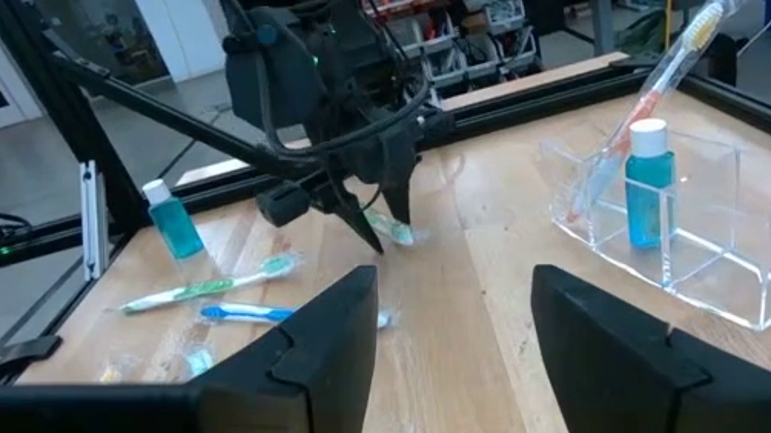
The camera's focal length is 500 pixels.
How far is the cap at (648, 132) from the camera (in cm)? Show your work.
Actual size ≈ 2.6 cm
Edges: (647, 118), (650, 157)
Apparent size = √((650 − 647)² + (157 − 118)²) = 39 px
Distance = focal length × actual size ÷ apparent size = 500 × 2.6 ÷ 39 = 33.3 cm
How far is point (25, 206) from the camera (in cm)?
324.0
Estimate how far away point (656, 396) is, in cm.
6.2
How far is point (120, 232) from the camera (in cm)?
66.0
